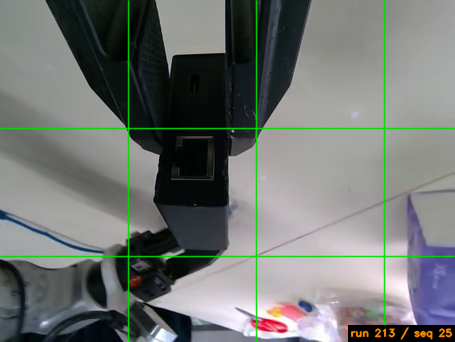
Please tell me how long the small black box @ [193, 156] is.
Estimated 7.0 cm.
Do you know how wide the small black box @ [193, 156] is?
Maybe 1.9 cm.
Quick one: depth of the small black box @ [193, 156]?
The camera is 8.0 cm from the small black box @ [193, 156].
